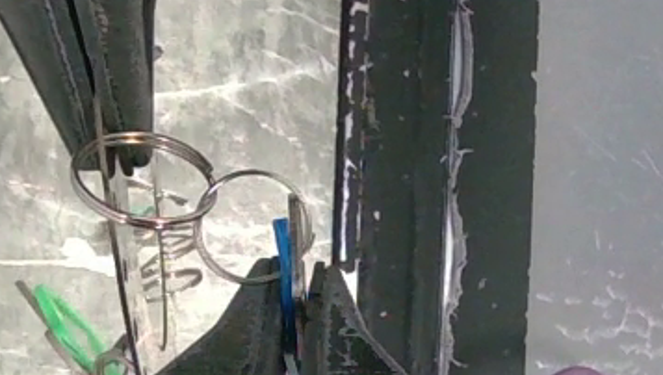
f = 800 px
depth of the blue plastic tag seen at (283, 268): 13cm
the spot at (485, 221) distance from lens: 45cm
the spot at (444, 112) z-depth: 44cm
camera depth of the spot at (197, 19): 39cm
the blue plastic tag seen at (283, 268) ↔ the spot at (615, 73) distance: 40cm
camera-nearest of the spot at (262, 112) and the spot at (615, 73): The spot at (262, 112)
